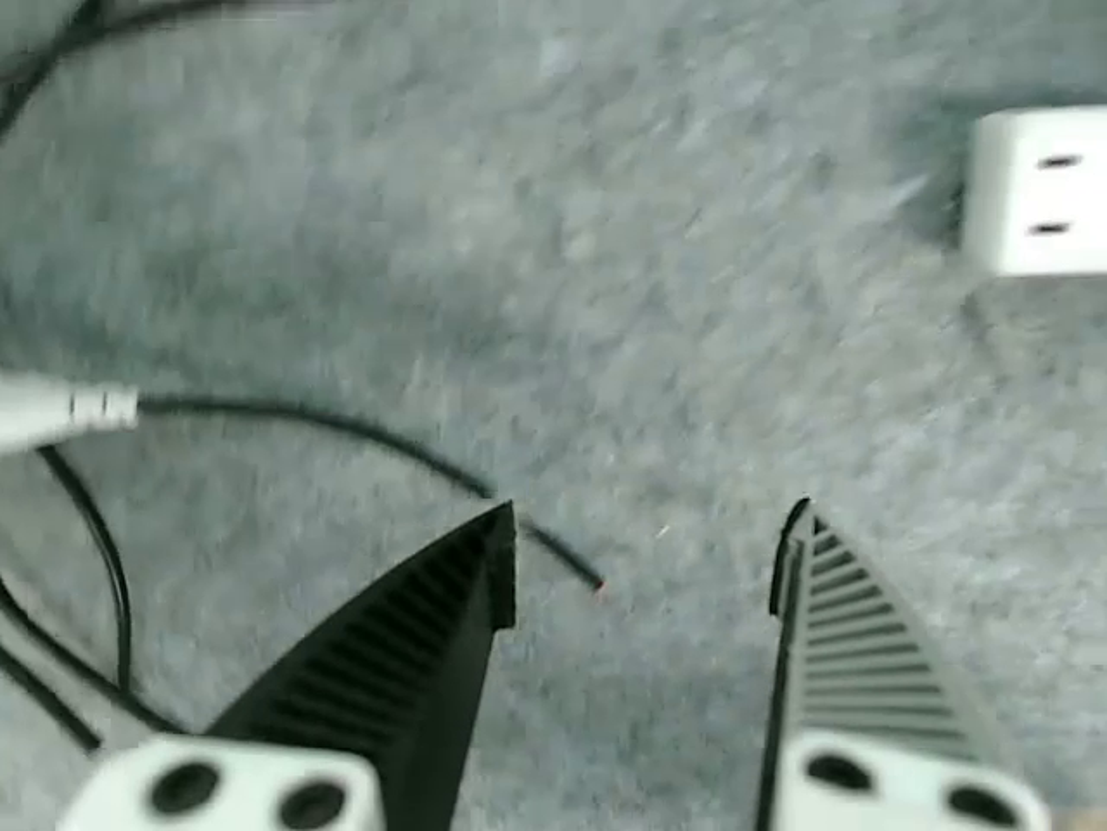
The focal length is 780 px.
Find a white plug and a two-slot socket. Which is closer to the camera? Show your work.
White plug: at (70, 412), depth: about 18.6 cm
Two-slot socket: at (1040, 191), depth: about 14.3 cm
Compare the depths: 14.3 < 18.6
Answer: two-slot socket
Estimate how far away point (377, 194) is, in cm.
18.0
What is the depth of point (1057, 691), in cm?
18.8
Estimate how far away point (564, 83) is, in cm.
16.7
